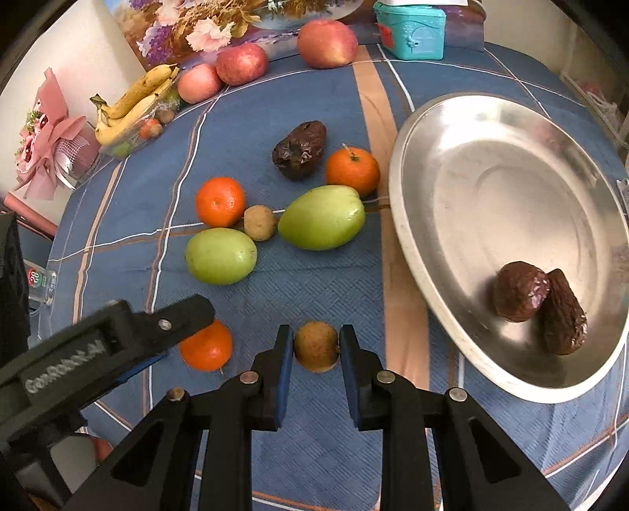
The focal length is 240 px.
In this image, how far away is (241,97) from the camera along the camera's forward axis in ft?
0.792

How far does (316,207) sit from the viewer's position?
5.04 inches

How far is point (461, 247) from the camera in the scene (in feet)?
0.427

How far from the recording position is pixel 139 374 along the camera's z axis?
0.164m

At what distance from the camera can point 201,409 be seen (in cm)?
6.3

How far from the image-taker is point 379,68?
198 millimetres

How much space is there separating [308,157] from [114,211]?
0.998 ft

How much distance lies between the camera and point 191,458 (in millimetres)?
49

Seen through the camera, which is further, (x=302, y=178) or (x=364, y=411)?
(x=302, y=178)

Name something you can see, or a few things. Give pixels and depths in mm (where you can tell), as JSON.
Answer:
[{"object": "steel plate", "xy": [471, 157], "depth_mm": 144}, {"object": "dark wrinkled fruit", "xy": [300, 149], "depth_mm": 152}, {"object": "teal box", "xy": [409, 29]}, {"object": "small brown fruit", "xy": [316, 346], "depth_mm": 110}, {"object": "glass mug", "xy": [39, 281]}, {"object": "pink bouquet", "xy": [43, 145]}]

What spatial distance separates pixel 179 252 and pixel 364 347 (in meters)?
0.168

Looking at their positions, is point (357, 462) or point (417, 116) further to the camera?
point (417, 116)

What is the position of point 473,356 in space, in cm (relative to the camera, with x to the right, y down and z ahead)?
(7.1, 3.8, 8.5)

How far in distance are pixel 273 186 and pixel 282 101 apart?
0.119 metres

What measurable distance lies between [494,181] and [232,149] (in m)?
0.235

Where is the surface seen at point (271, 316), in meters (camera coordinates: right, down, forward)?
(-0.027, 0.030, 0.150)

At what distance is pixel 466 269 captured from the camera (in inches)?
4.94

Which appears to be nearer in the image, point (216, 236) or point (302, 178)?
point (216, 236)
